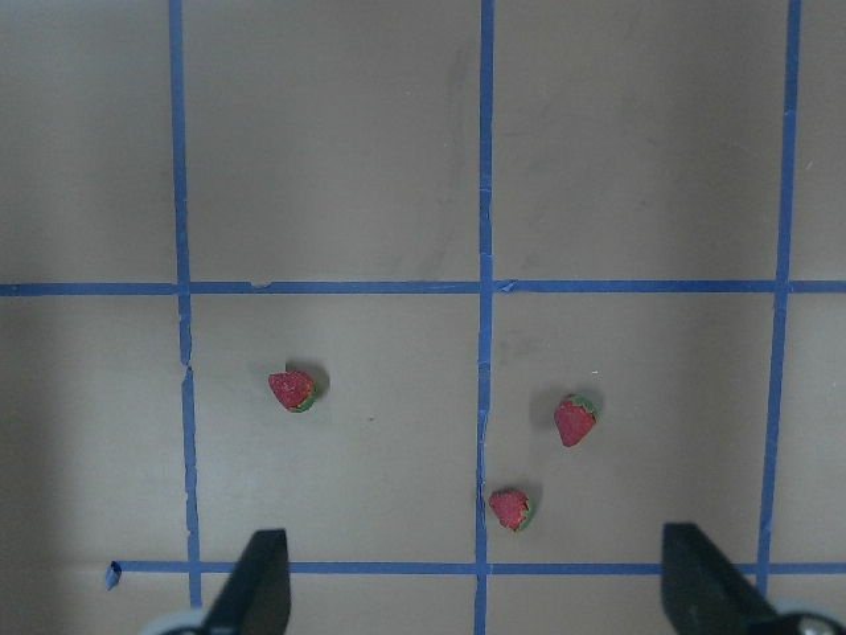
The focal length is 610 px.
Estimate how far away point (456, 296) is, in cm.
49.7
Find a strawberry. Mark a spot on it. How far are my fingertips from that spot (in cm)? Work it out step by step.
Where the fingertips would meet: pixel (471, 541), depth ≈ 16.0 cm
Strawberry: pixel (295, 389), depth ≈ 47.8 cm
Ahead = object depth - fingertip depth = 47.8 - 16.0 = 31.8 cm
Right of the fingertips ≈ -11.3 cm
Down from the fingertips ≈ -0.4 cm
Straight-line distance = sqrt(ahead^2 + right^2 + down^2) = sqrt(31.8^2 + (-11.3)^2 + (-0.4)^2) = 33.8 cm
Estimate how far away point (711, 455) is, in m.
0.508
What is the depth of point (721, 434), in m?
0.506
